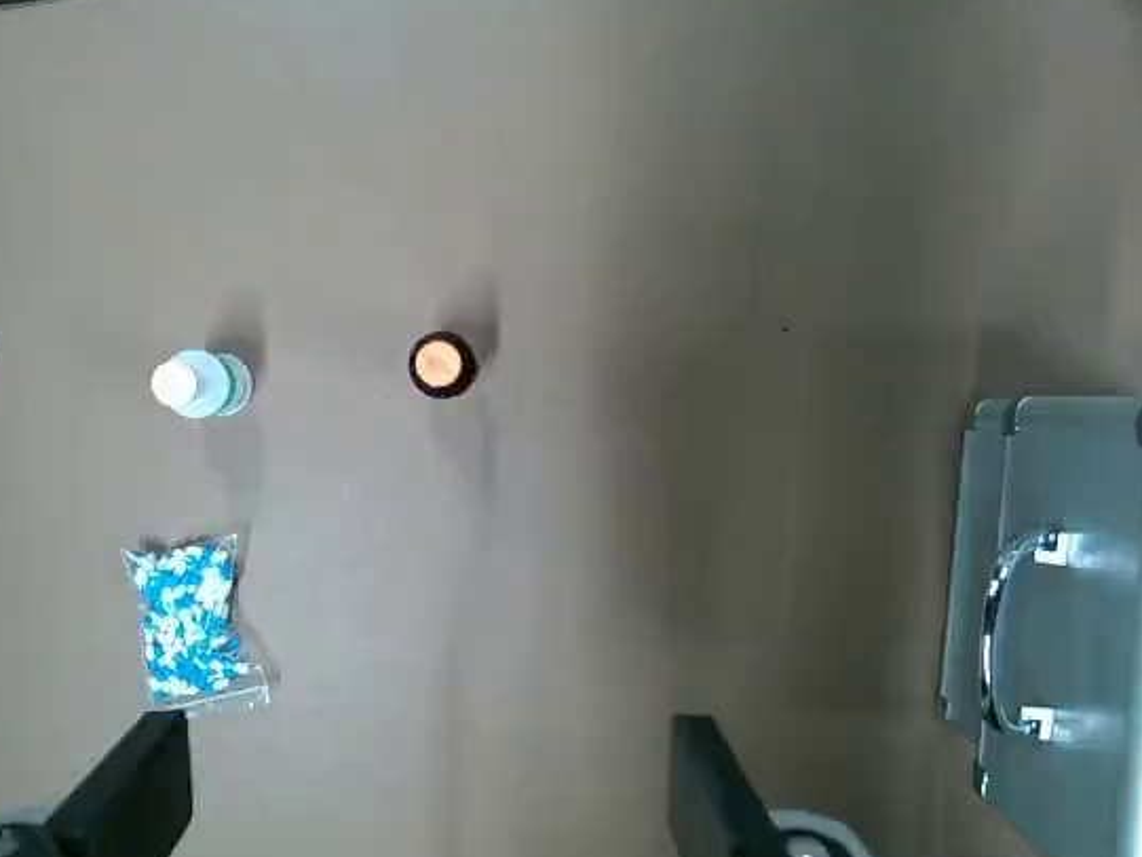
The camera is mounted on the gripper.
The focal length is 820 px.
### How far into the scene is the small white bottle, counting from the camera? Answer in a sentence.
In camera coordinates, the small white bottle has a depth of 21.1 in.

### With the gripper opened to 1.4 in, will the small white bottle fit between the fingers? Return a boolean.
False

